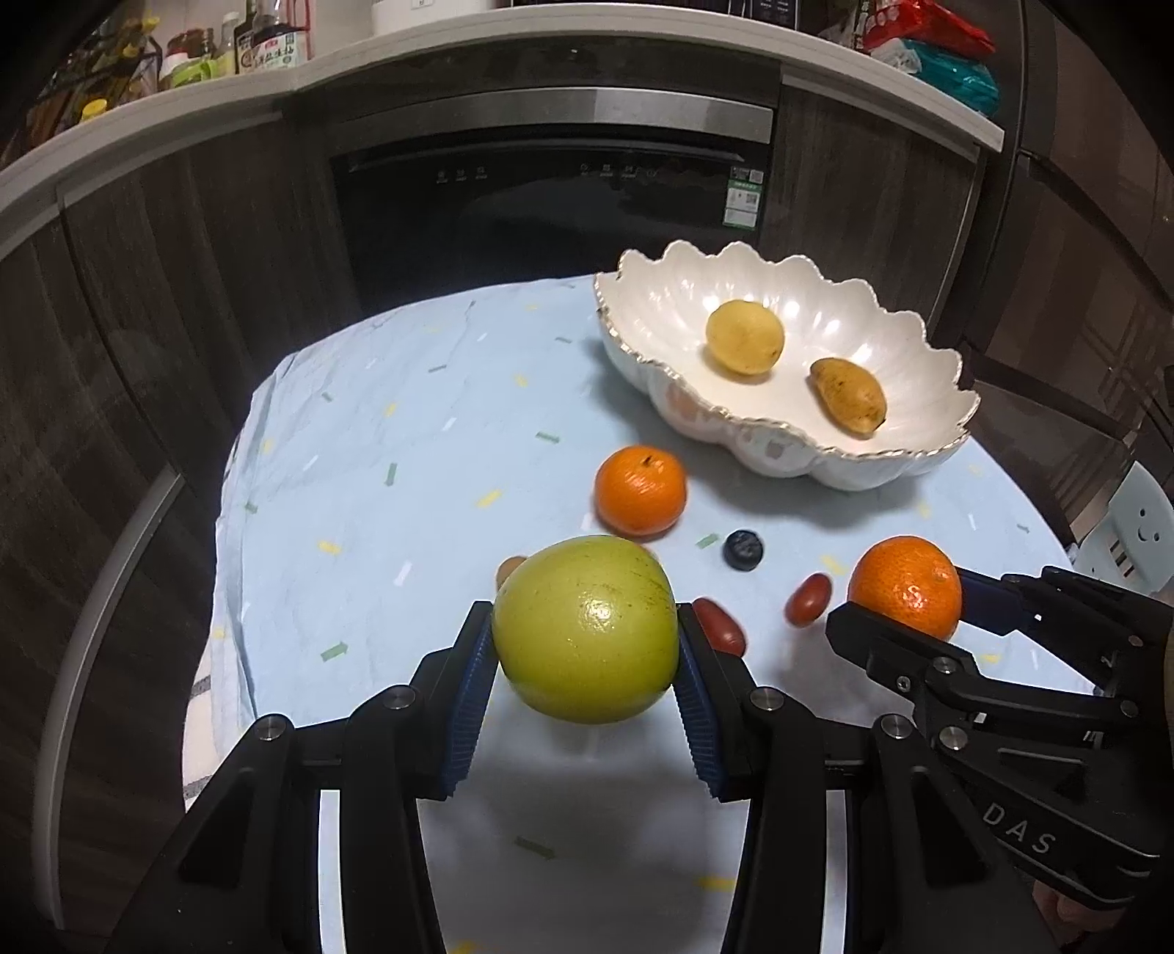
depth to the green apple seen at (585, 621) = 91 millimeters.
depth to the built-in oven seen at (475, 190) = 478 millimeters.
the green apple seen at (585, 621) breadth = 42 millimeters.
distance the built-in oven seen at (475, 190) to the green apple seen at (585, 621) = 593 millimeters.
